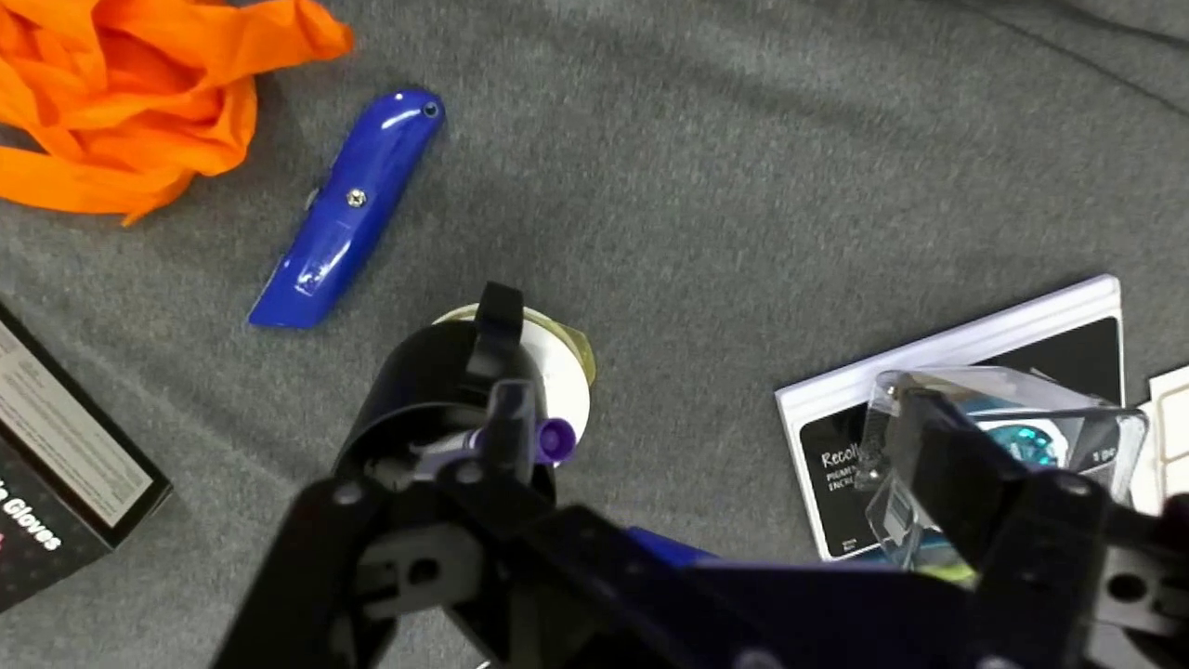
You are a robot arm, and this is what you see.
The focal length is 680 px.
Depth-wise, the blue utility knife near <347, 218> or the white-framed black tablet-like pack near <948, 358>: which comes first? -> blue utility knife
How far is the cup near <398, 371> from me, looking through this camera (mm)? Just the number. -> 270
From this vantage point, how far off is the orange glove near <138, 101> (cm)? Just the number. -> 25.7
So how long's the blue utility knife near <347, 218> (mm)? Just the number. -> 134
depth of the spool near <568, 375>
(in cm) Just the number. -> 35.0
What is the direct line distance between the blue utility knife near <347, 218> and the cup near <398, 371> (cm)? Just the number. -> 9.5
